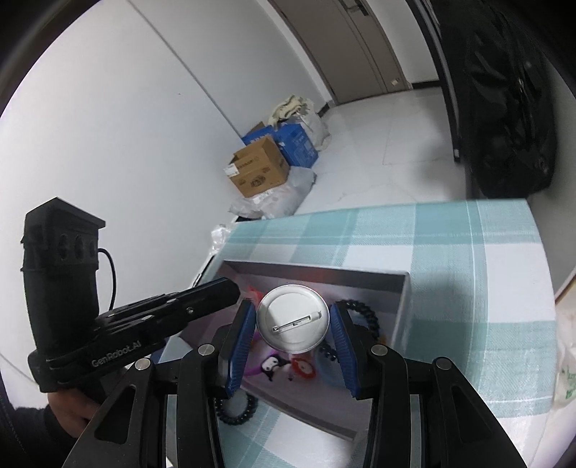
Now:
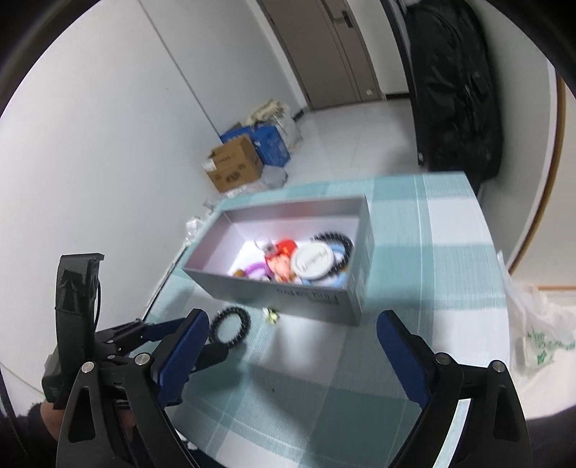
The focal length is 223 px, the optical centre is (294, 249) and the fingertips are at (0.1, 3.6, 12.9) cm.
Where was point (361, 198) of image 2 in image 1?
[404, 273]
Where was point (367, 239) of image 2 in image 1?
[407, 328]
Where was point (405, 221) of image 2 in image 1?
[457, 279]
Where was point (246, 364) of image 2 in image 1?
[252, 441]
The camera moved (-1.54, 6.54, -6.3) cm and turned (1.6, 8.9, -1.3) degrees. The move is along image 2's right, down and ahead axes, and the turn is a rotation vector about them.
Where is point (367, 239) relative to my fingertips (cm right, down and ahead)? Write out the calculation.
Match in image 1: (407, 328)
Lens distortion: too large to triangulate
Depth ≈ 19.4 cm
Right of the camera ≈ 6.7 cm
Down from the camera ≈ -0.9 cm
From the fingertips = (right, down, depth) - fingertips = (6.7, -0.9, 19.4) - (0.1, 3.6, 12.9) = (6.6, -4.5, 6.5) cm
Between the fingers? no
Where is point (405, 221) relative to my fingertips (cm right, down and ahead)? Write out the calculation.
Match in image 1: (457, 279)
Lens distortion: too large to triangulate
Depth ≈ 23.1 cm
Right of the camera ≈ 12.8 cm
Down from the camera ≈ -3.2 cm
From the fingertips = (right, down, depth) - fingertips = (12.8, -3.2, 23.1) - (0.1, 3.6, 12.9) = (12.7, -6.8, 10.2) cm
Between the fingers? no
